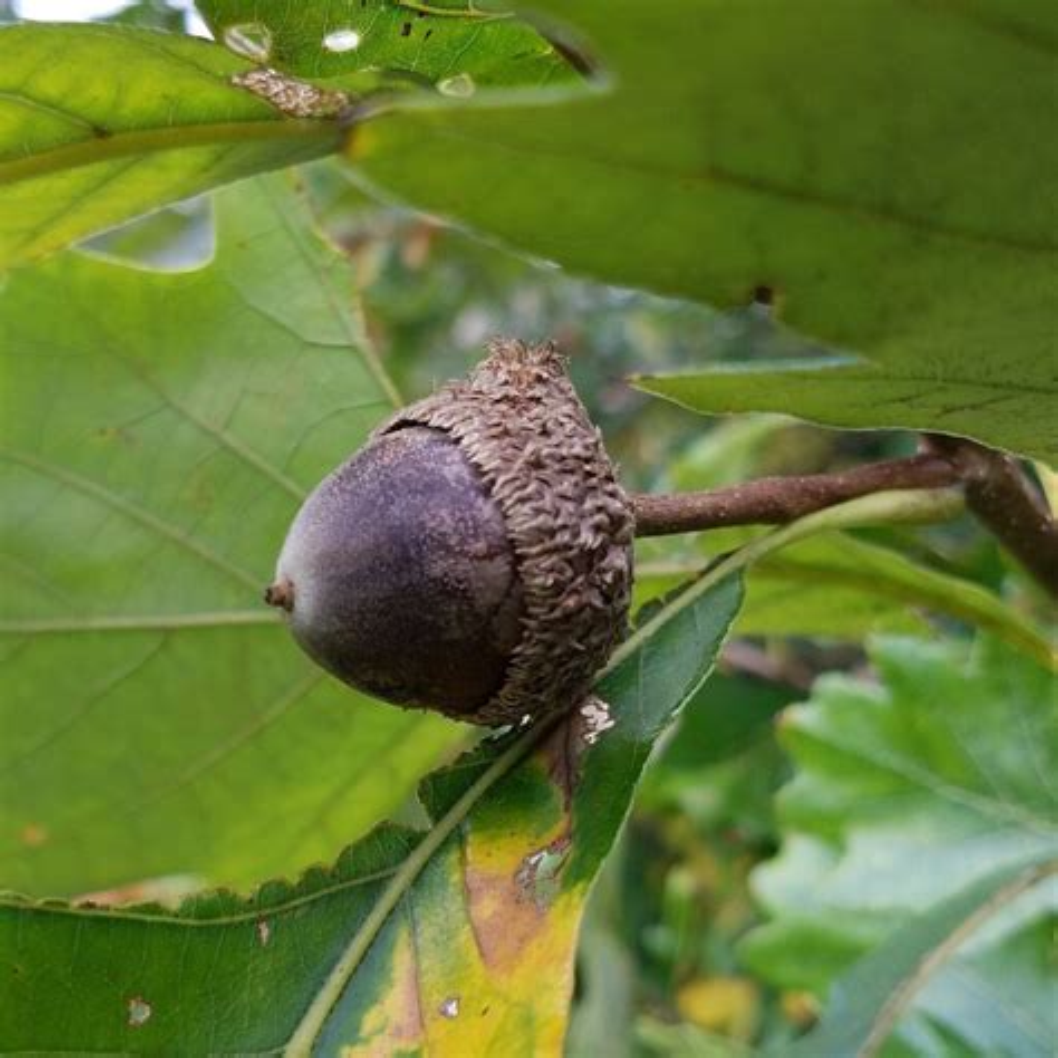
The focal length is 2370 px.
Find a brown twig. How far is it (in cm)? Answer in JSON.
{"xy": [784, 496], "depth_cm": 14.9}
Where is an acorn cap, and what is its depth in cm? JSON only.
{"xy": [541, 518], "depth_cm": 14.0}
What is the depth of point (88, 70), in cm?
13.8
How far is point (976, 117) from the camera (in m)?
0.10
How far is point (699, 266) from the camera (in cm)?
11.4
